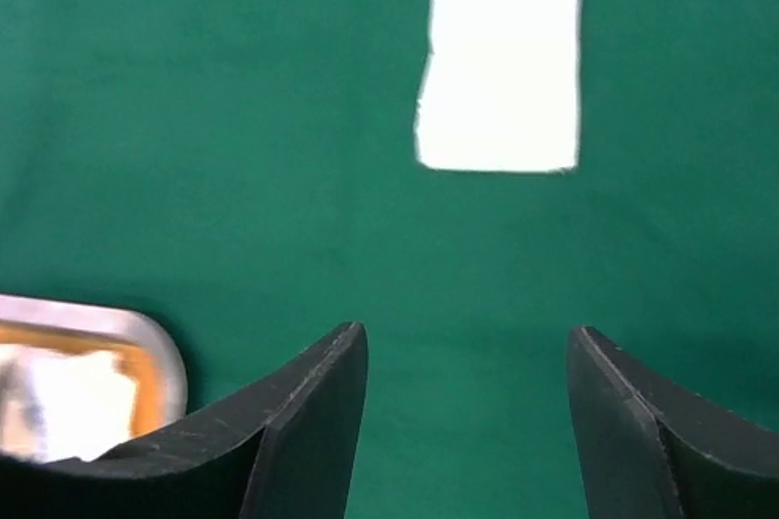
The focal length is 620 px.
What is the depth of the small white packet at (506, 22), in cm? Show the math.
Real span ≈ 6.2 cm
Opposite edges: (429, 18), (580, 26)
Span in pixels = √((580 - 429)² + (26 - 18)²) = 151 px
Distance from the camera = focal length · real span / span in pixels = 620 · 6.2 / 151 = 25.5 cm
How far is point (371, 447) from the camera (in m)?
0.25
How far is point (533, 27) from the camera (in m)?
0.24
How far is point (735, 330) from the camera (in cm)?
21.0
